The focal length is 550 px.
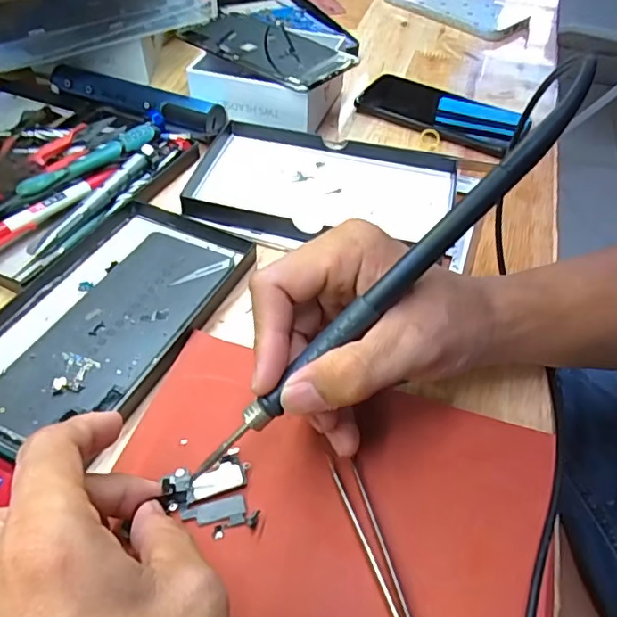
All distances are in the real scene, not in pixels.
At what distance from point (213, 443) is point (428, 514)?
0.10 meters

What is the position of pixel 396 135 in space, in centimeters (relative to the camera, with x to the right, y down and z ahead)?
(7.3, -14.4, 46.0)

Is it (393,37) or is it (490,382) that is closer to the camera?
(490,382)

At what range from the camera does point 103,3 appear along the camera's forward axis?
1.494ft

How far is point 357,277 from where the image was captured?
234 mm

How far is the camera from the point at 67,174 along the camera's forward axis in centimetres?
36.8

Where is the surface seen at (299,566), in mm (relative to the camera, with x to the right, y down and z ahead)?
(-4, 107, 230)

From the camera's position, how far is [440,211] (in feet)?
1.41

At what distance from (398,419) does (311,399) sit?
0.07 metres

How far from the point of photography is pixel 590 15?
1.23m

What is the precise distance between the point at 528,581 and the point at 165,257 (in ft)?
0.86

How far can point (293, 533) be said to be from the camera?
238 mm

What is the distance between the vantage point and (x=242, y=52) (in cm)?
43.6

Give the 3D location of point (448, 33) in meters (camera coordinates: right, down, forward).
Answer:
(0.148, -0.291, 0.585)

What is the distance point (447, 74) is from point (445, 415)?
1.249ft

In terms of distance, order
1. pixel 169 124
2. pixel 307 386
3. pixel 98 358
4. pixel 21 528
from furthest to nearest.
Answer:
1. pixel 169 124
2. pixel 98 358
3. pixel 307 386
4. pixel 21 528

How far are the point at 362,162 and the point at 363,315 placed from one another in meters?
0.23

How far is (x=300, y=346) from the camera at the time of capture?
249 mm

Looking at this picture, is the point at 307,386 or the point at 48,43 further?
the point at 48,43

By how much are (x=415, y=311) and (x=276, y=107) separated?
25.8 cm

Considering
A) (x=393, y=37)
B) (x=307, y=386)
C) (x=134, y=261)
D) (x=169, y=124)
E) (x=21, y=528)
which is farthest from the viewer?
(x=393, y=37)

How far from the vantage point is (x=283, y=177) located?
443mm
